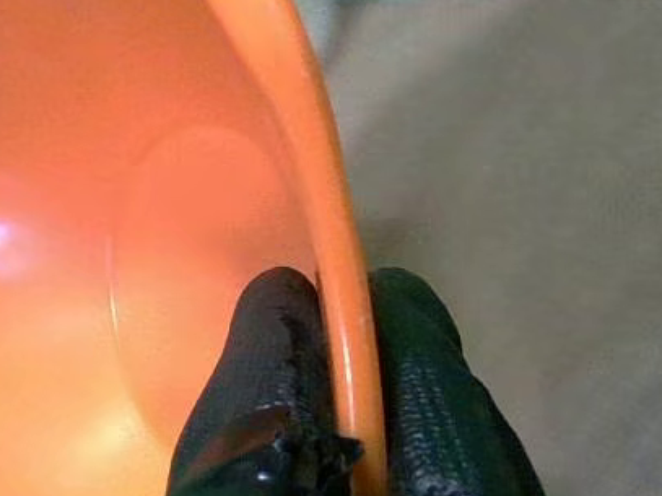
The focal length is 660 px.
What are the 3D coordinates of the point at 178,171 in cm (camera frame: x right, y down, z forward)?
(-3.5, -1.8, 15.0)

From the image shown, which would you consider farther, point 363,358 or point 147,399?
point 147,399

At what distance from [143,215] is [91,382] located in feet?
0.18

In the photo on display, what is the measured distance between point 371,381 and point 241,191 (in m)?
0.07

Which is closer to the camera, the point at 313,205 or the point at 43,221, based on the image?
the point at 313,205

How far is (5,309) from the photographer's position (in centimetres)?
18.5

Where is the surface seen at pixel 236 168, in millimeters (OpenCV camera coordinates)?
(-19, -16, 133)

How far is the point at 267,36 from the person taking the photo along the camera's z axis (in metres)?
0.06

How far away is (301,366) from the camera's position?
6.8 centimetres

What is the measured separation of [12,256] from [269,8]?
15.1 centimetres

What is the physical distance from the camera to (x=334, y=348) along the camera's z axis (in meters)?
0.07

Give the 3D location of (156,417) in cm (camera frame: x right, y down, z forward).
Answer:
(-4.7, 4.5, 17.3)

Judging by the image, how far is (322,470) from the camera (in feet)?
0.20

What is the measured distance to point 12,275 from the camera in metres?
0.18

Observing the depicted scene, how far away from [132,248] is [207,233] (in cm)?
3.5

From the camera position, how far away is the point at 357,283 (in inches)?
2.67

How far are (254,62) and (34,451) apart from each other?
6.25 inches

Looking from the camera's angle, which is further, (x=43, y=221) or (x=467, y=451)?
(x=43, y=221)

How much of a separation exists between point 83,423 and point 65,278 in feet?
0.14

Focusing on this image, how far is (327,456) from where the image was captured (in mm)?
63

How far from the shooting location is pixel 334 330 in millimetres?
67
